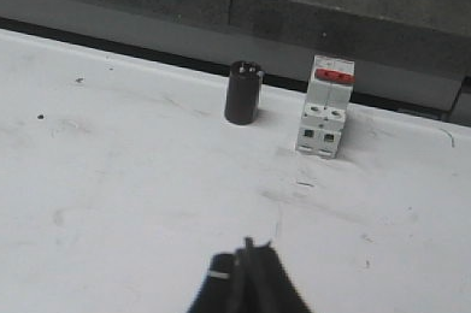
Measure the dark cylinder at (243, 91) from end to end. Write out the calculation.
Actual span ≈ 5.8 cm
Edge pixels: (238, 124), (248, 61)
Apparent span = √((248 - 238)² + (124 - 61)²) = 64 px
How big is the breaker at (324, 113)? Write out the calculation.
Actual span ≈ 8.2 cm
Edge pixels: (316, 153), (335, 60)
Apparent span = √((335 - 316)² + (153 - 60)²) = 95 px
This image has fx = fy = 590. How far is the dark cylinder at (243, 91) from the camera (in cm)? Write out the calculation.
Distance = focal length × actual span / apparent span = 590 × 5.8 / 64 = 53.5 cm
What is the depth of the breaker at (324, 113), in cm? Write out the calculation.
Distance = focal length × actual span / apparent span = 590 × 8.2 / 95 = 50.9 cm
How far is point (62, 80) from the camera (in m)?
0.564
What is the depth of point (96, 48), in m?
0.615
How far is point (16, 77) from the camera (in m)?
0.556
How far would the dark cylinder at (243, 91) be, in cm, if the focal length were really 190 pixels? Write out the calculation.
Distance = focal length × actual span / apparent span = 190 × 5.8 / 64 = 17.2 cm
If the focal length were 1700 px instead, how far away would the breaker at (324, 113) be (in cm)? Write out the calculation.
Distance = focal length × actual span / apparent span = 1700 × 8.2 / 95 = 146.7 cm
